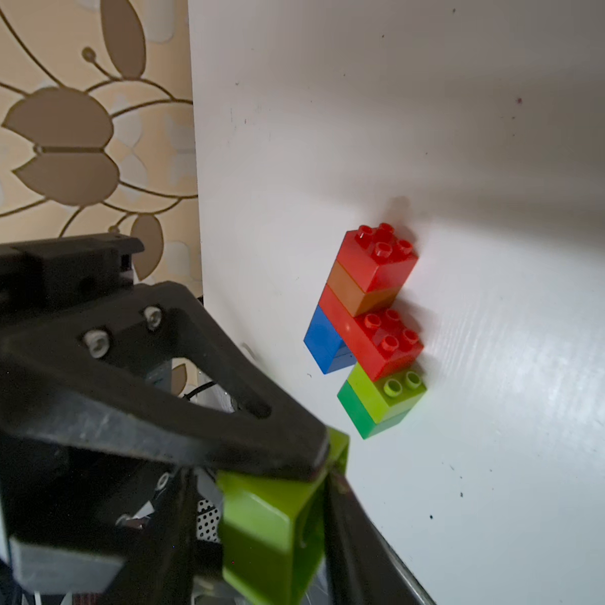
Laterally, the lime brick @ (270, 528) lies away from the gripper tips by 0.003 m to the right.
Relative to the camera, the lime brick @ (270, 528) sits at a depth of 0.082 m.
